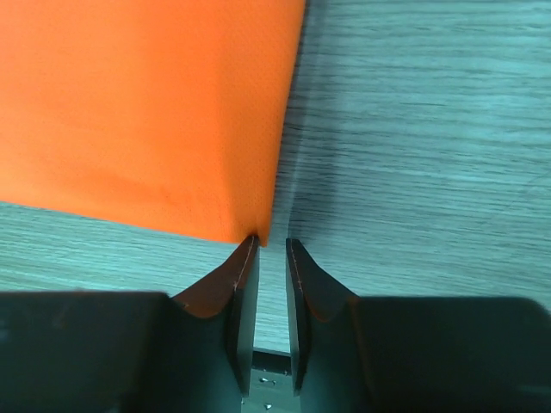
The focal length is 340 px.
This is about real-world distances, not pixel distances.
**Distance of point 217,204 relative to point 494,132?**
108 millimeters

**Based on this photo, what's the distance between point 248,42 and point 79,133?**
83 millimeters

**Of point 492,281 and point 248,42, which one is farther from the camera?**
Point 492,281

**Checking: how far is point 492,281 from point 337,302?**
99 millimeters

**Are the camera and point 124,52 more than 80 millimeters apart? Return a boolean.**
True

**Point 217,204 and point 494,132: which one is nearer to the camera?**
Point 494,132

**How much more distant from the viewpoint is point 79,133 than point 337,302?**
61 millimeters

